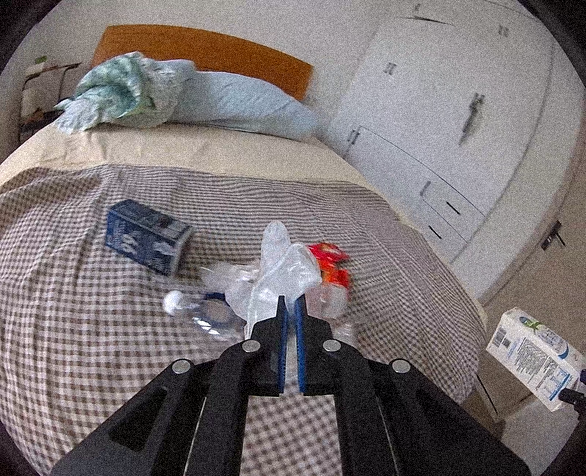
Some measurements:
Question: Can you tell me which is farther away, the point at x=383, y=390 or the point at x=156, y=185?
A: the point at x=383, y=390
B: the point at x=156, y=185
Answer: B

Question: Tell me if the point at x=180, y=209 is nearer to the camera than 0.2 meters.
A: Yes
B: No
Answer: B

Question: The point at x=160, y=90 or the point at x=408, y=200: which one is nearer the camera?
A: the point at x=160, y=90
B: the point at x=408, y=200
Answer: A

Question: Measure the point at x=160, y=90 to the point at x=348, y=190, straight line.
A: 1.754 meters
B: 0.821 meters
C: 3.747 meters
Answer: B

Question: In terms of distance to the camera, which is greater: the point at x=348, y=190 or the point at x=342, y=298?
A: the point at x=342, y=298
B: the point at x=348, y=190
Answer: B

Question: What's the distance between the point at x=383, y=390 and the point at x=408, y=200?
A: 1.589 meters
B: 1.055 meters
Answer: A

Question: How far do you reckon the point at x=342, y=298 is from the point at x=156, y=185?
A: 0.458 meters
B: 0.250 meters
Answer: A

